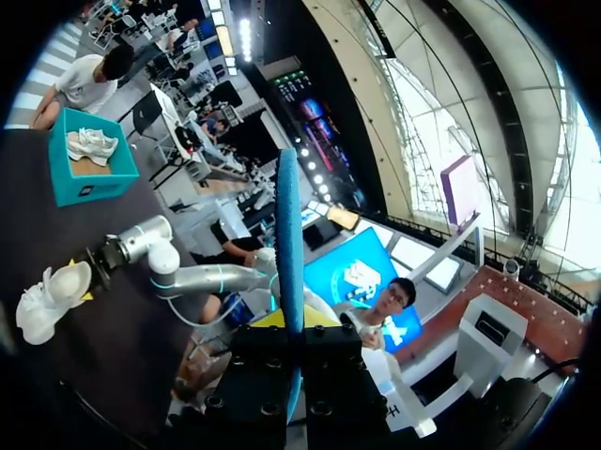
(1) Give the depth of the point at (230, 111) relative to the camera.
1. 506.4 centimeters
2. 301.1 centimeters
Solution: 1
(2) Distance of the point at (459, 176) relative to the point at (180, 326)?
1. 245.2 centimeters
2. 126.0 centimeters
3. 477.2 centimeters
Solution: 1
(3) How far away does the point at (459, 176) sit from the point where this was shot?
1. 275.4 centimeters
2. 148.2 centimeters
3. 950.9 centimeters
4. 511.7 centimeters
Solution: 2
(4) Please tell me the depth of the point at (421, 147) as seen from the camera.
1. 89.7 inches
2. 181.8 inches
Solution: 2
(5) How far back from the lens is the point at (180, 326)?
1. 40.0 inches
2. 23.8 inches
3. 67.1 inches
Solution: 2
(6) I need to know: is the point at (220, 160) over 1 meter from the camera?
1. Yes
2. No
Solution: 1
